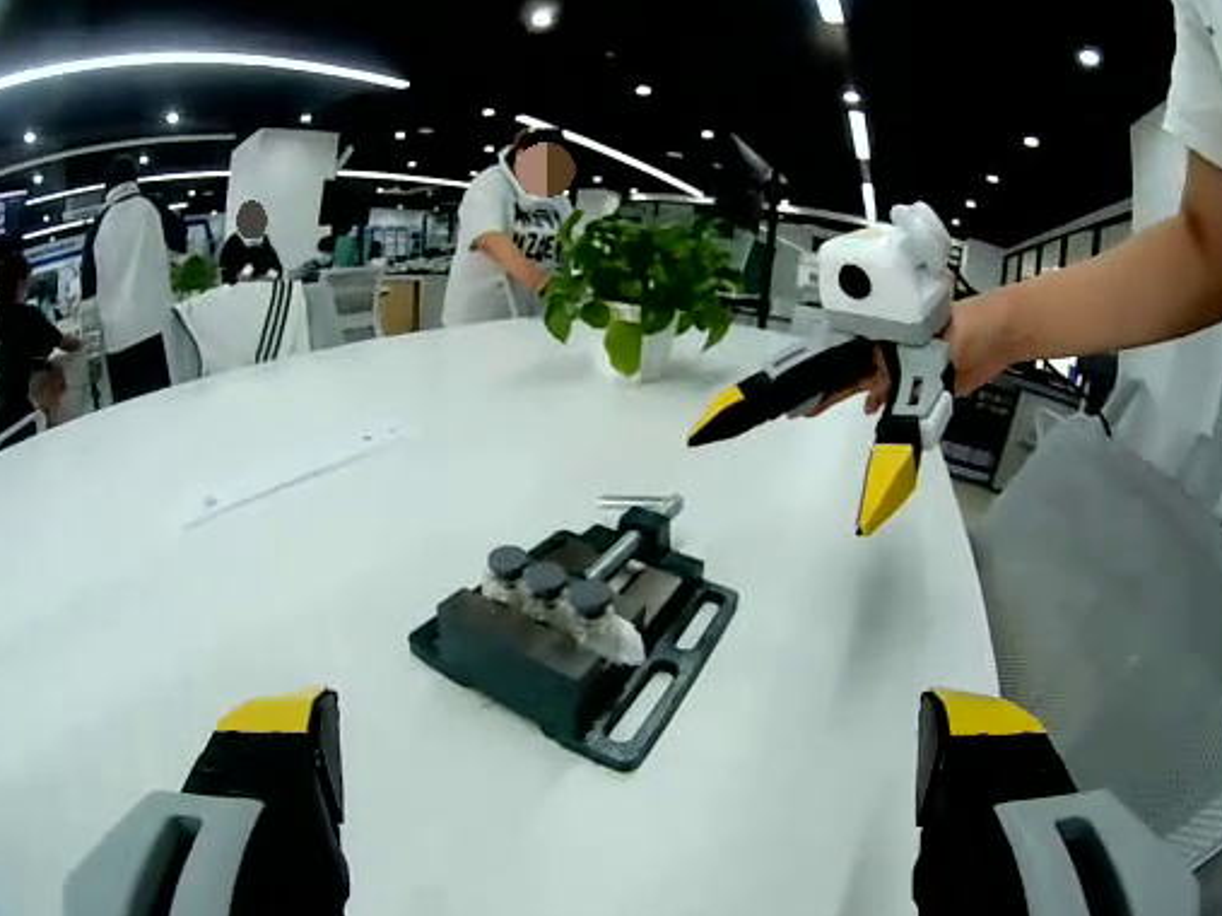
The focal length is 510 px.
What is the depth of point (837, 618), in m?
0.32
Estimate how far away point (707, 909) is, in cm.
13.8
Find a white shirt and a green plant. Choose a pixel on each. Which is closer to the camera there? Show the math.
White shirt: at (497, 208), depth ≈ 141.4 cm
Green plant: at (668, 271), depth ≈ 73.2 cm
Comparison: 73.2 < 141.4
Answer: green plant
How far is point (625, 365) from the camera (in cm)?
78.6
